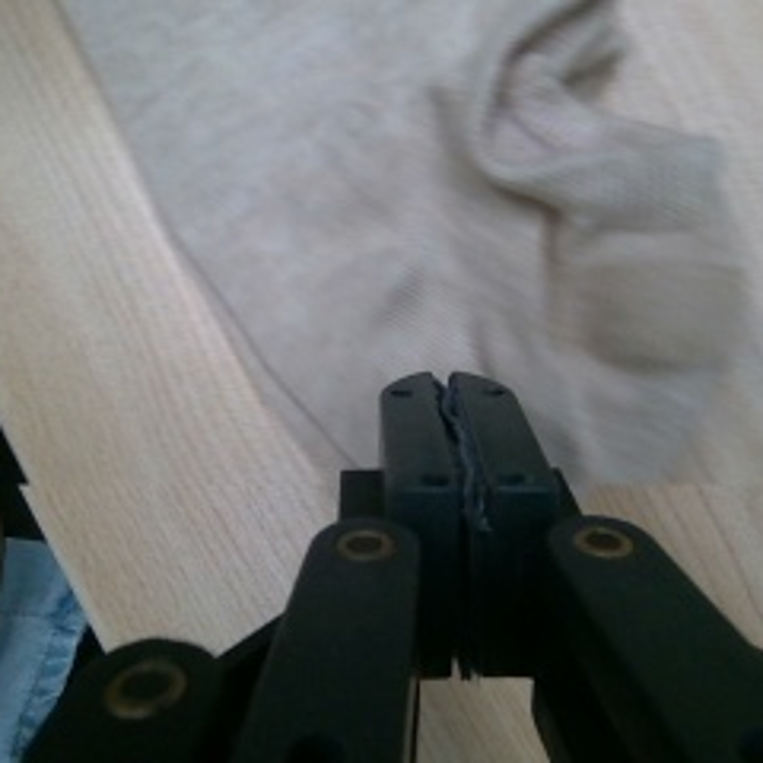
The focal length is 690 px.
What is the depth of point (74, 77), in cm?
13.4
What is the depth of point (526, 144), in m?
0.123
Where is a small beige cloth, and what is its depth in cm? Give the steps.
Location: (427, 217)
Opposite edges: (179, 241), (732, 241)
Apparent size = 732 - 179 = 553 px
Actual size ~ 9.9 cm
Depth = focal length * actual size / apparent size = 690 * 9.9 / 553 = 12.4 cm
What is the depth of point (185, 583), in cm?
12.6
